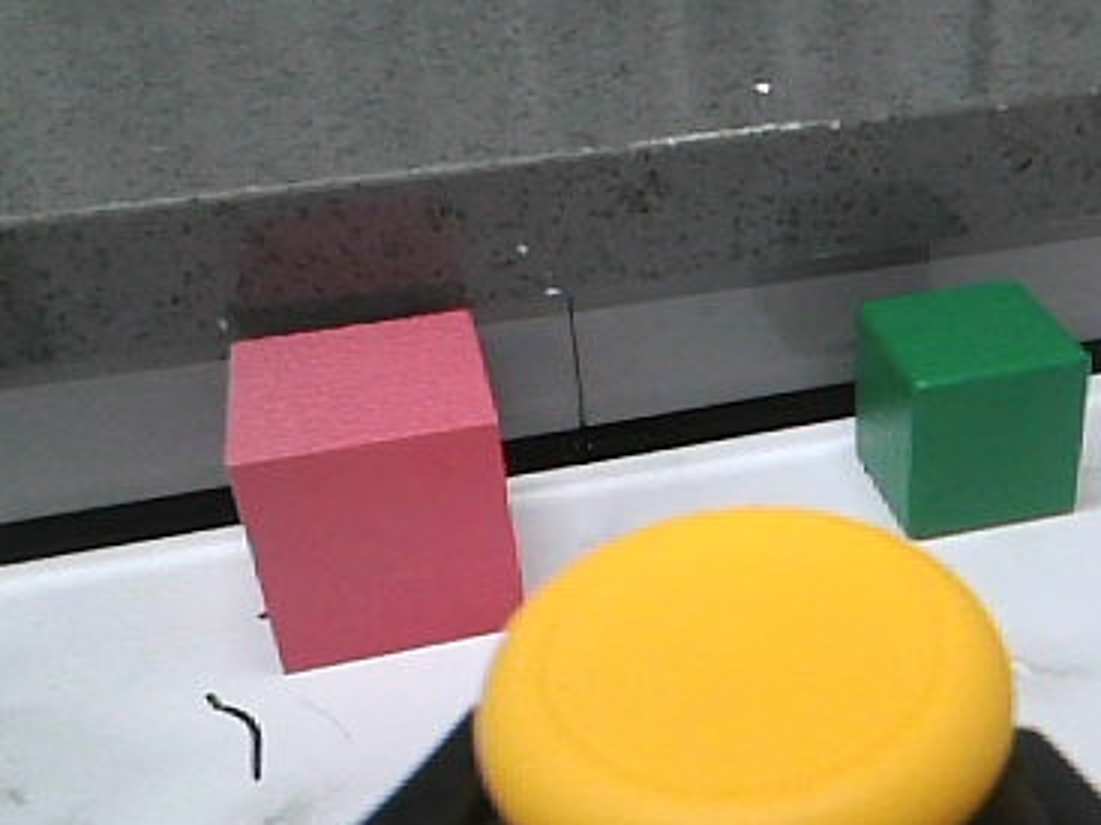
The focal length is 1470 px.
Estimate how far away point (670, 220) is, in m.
0.397
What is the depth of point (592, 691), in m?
0.101
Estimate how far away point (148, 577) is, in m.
0.390
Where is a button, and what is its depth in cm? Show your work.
Location: (745, 715)
Opposite edges: (485, 776), (1003, 647)
Apparent span = √((1003 - 485)² + (776 - 647)²) = 534 px
Real span ≈ 3.8 cm
Distance = focal length · real span / apparent span = 1470 · 3.8 / 534 = 10.5 cm
